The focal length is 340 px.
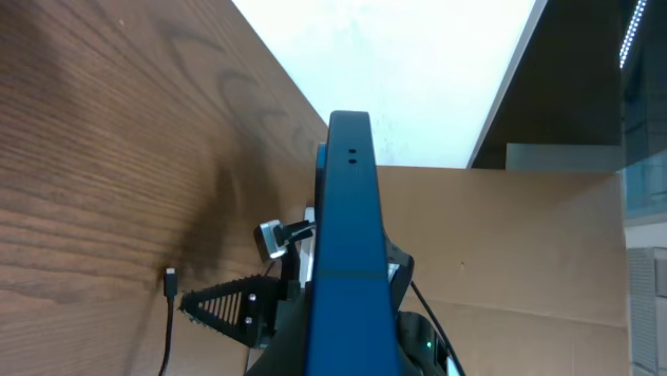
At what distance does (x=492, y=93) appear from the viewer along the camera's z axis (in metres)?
0.562

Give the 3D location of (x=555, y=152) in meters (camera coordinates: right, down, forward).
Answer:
(0.666, -0.106, 1.015)

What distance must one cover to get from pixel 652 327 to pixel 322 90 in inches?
150.09

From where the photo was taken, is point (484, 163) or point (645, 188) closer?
point (484, 163)

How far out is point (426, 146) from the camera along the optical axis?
870 millimetres

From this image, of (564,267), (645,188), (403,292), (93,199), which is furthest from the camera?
(645,188)

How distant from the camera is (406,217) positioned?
106.5 cm

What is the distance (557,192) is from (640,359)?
10.714ft

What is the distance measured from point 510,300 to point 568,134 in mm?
504

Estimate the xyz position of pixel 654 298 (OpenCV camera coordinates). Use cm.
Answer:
(277.6, 95.3, 290.8)

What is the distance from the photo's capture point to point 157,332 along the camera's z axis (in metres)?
0.342

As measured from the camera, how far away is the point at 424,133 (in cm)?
78.4

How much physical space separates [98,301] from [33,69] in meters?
0.178

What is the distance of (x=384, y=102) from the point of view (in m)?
0.654

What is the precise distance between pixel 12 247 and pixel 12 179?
4.4 centimetres

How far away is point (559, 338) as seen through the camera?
0.886m

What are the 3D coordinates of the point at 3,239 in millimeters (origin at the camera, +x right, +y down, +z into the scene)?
(-205, 32, 213)

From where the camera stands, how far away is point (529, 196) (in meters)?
0.976

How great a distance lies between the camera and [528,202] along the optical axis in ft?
3.196

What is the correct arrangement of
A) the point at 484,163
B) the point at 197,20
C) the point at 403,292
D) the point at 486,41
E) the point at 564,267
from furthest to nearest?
1. the point at 484,163
2. the point at 564,267
3. the point at 486,41
4. the point at 197,20
5. the point at 403,292

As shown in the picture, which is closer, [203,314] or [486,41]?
[203,314]

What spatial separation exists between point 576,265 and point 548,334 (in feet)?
0.651

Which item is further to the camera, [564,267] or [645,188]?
[645,188]
